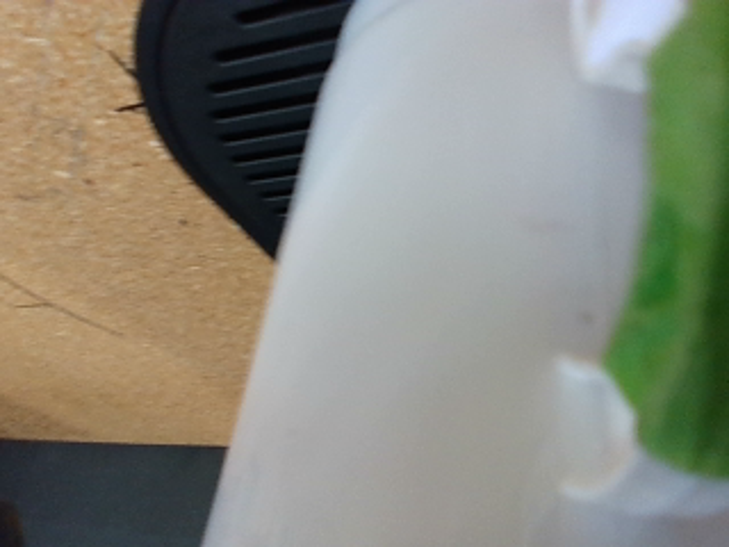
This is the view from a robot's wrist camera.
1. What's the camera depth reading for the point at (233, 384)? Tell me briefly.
The point at (233, 384) sits about 38.5 cm away.
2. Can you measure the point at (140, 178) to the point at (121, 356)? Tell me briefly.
About 18.4 cm, straight-line.
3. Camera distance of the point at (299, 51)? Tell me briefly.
It's about 11.7 cm away.
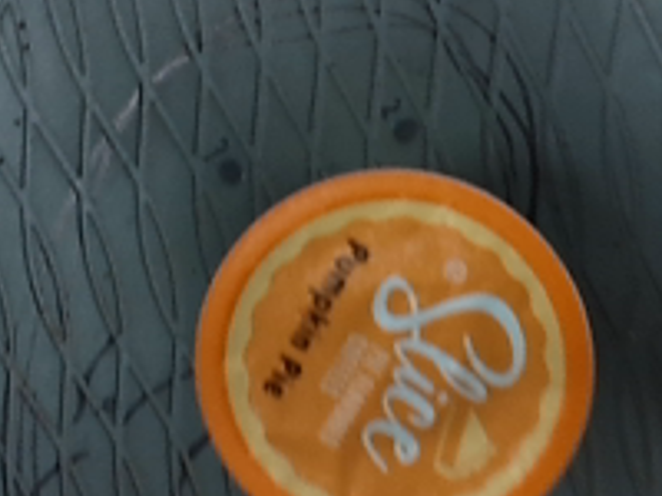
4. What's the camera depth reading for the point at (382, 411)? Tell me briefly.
The point at (382, 411) sits about 13.0 cm away.
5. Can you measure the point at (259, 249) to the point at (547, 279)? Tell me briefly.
About 3.6 cm, straight-line.
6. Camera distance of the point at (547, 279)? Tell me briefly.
It's about 12.5 cm away.
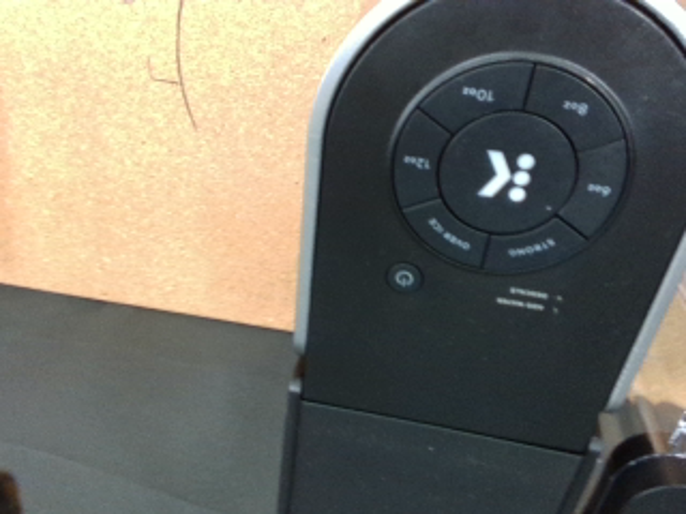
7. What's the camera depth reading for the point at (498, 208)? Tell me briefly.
The point at (498, 208) sits about 19.7 cm away.
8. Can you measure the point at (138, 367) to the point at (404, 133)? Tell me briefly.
About 46.0 cm, straight-line.
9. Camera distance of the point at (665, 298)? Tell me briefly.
It's about 20.7 cm away.
